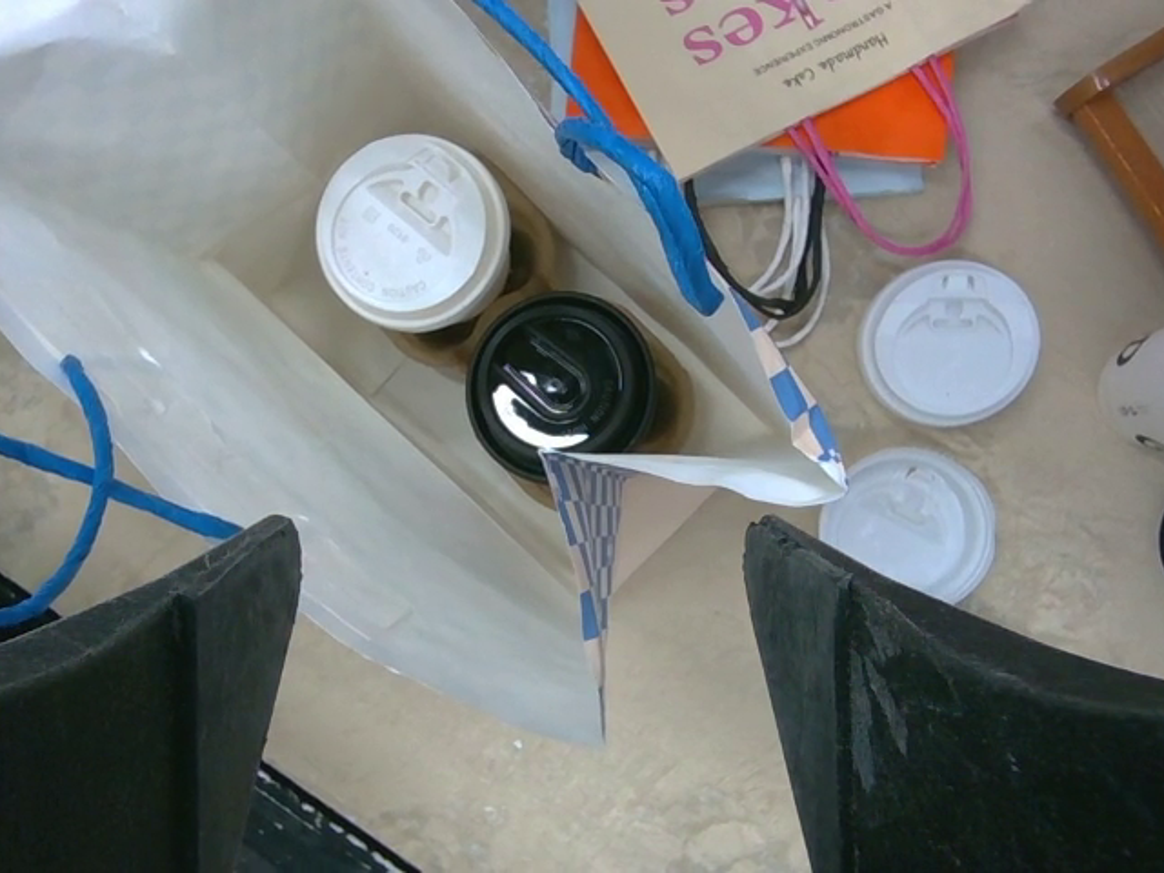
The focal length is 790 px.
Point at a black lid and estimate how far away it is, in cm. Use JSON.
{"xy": [561, 382], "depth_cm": 35.0}
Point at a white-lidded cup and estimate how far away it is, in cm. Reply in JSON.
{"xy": [415, 210], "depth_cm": 35.3}
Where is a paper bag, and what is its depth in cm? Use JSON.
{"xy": [737, 68], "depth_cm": 43.1}
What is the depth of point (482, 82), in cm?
28.8
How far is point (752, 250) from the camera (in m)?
0.459
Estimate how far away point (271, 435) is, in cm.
27.6
